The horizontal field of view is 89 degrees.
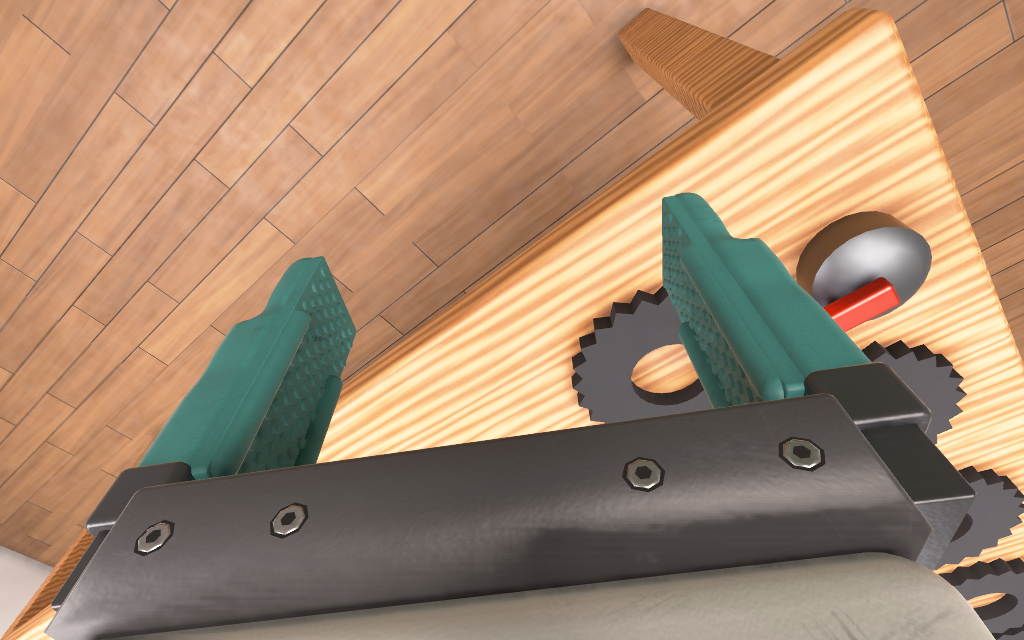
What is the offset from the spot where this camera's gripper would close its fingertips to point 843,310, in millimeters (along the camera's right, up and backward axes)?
(262, -8, -253)

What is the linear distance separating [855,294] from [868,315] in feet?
0.063

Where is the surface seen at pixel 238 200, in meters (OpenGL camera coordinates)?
(-0.631, 0.276, -1.203)

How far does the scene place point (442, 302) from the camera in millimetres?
1357

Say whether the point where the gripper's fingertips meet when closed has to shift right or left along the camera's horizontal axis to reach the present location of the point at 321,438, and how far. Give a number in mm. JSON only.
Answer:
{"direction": "left", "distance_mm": 41}

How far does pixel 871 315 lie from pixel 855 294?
21 millimetres

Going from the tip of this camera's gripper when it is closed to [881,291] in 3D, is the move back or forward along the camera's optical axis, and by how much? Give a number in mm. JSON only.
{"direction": "forward", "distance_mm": 242}

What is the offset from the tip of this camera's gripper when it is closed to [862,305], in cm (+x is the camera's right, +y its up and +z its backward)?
(27.4, -0.4, -24.9)

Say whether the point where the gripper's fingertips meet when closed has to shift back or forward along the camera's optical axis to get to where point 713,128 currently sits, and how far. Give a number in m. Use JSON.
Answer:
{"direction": "forward", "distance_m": 0.243}

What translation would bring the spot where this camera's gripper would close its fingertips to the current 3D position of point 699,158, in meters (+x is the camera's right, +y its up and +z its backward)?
(0.148, 0.108, -0.246)

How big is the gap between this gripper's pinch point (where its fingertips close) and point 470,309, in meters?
0.336

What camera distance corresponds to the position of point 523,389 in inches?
21.07

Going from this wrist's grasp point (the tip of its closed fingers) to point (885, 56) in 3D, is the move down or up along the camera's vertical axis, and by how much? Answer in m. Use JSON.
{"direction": "up", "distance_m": 0.166}

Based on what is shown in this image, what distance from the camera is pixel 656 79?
2.742 ft

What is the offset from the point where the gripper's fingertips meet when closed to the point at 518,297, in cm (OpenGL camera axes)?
(1.0, 0.5, -31.9)

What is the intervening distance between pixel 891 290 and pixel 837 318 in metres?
0.041

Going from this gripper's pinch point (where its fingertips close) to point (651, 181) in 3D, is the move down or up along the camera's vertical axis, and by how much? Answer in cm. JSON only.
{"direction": "up", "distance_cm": 9.5}

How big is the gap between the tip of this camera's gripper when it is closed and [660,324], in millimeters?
341

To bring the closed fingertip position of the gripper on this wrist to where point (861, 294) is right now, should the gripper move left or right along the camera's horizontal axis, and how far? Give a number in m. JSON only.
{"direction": "right", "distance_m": 0.274}

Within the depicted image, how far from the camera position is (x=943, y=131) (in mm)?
1099
